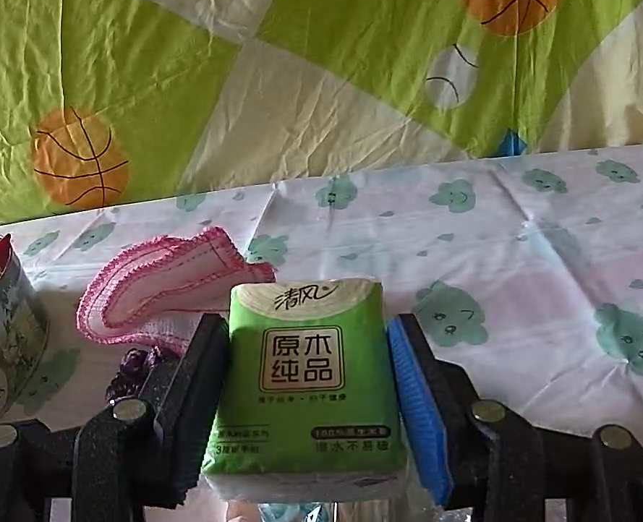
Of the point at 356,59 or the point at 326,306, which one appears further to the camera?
the point at 356,59

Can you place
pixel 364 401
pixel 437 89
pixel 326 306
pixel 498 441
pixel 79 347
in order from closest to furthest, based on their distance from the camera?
pixel 498 441 → pixel 364 401 → pixel 326 306 → pixel 79 347 → pixel 437 89

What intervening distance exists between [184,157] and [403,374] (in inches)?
17.90

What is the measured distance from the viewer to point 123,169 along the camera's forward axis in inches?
19.51

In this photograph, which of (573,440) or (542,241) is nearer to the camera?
(573,440)

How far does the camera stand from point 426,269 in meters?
0.307

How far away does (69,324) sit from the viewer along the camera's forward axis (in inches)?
12.40

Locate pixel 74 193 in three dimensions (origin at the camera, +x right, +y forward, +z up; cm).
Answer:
(-32.2, 51.2, 8.1)

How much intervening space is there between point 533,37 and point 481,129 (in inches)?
4.72

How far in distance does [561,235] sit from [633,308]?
0.323 feet

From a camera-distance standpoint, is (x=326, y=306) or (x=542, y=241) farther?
(x=542, y=241)

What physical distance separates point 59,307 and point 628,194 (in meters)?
0.523

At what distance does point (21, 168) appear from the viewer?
1.587ft

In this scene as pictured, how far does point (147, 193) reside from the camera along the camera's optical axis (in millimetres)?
521

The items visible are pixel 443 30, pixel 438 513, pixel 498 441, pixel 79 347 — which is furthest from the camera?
pixel 443 30

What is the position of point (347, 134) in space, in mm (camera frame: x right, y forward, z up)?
(29, 475, 138)

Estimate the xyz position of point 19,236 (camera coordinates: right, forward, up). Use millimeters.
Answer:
(-421, 519, 24)

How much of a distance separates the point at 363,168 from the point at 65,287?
0.341 meters

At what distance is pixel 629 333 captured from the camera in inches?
8.10

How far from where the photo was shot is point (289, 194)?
0.468 meters

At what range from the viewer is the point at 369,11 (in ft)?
1.310

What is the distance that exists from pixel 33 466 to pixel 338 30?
44.8cm

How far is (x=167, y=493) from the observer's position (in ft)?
0.213
